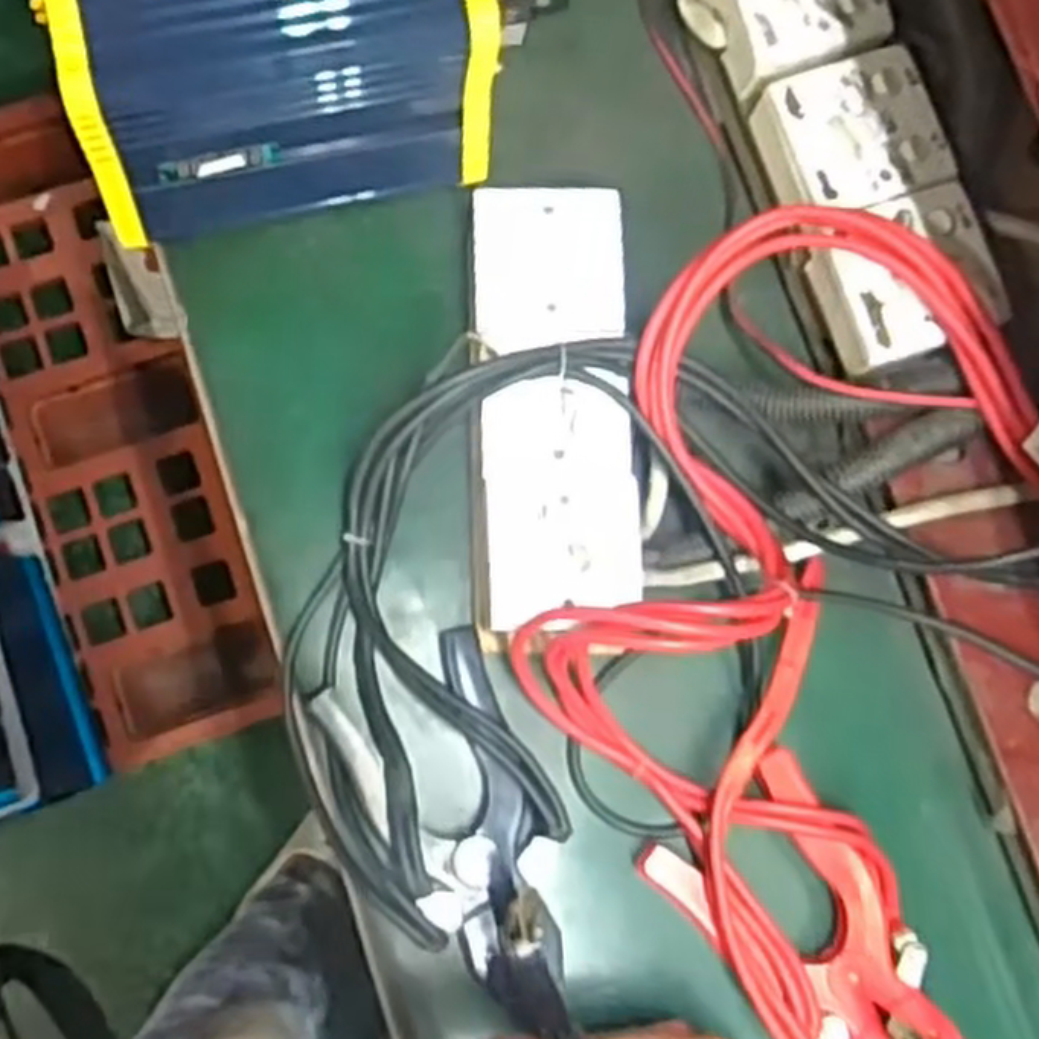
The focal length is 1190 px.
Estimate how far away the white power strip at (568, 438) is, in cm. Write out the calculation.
Endpoints: (556, 189), (559, 609)
Physical size ~ 24.4 cm
Size in pixels = sqrt((559 - 556)**2 + (609 - 189)**2) = 420 px
Depth = focal length * physical size / size in pixels = 1190 * 24.4 / 420 = 69.1 cm
